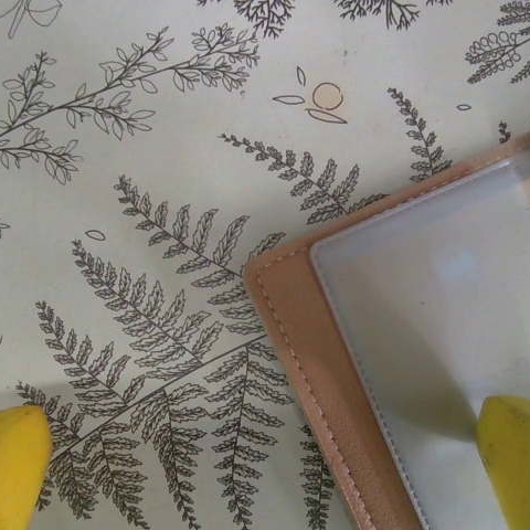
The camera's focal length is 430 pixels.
the card holder @ <403, 315> forward separation from fingertips along the gripper's axis (m) = 0.018
shift to point the fingers at the card holder @ <403, 315> (m; count right and up as positive) = (0.034, 0.016)
